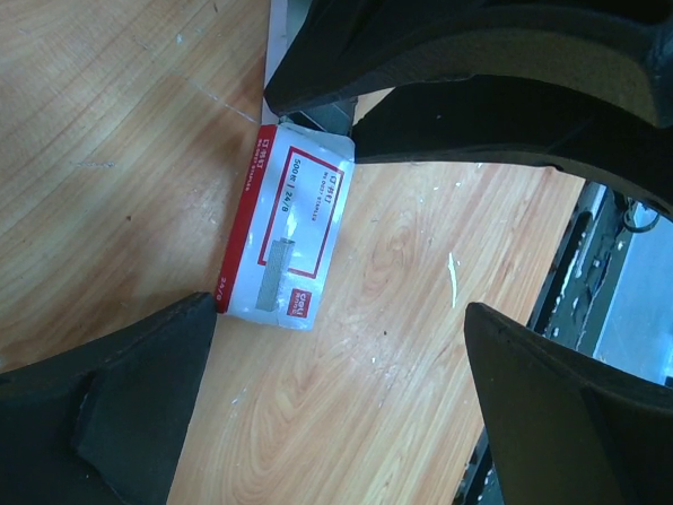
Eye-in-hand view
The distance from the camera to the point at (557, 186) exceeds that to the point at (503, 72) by 252 millimetres.
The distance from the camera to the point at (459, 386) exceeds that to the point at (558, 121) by 150 millimetres.
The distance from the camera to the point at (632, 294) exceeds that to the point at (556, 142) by 404 millimetres.
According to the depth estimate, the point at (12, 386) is 68 millimetres from the camera.
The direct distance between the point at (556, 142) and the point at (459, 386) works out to 191 millimetres.
